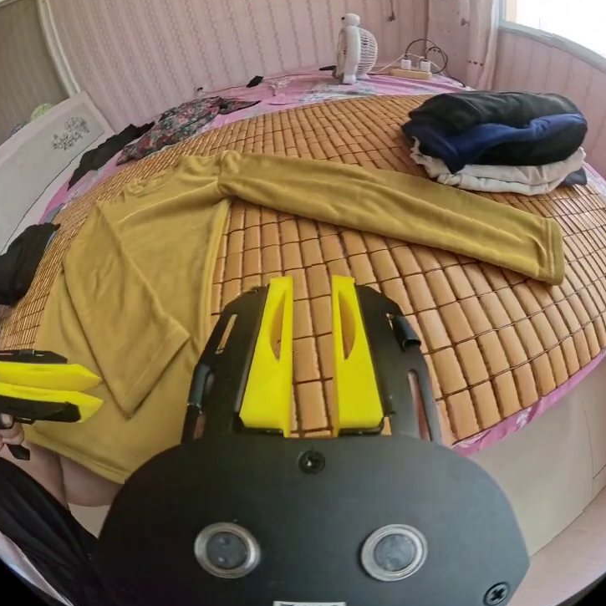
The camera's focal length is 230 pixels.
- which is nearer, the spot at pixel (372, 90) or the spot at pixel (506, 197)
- The spot at pixel (506, 197).
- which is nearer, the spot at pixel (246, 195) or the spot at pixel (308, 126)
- The spot at pixel (246, 195).
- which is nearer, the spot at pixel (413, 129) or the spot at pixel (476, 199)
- The spot at pixel (476, 199).
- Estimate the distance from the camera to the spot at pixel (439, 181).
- 273 mm.
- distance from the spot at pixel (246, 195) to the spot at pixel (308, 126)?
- 312 mm.
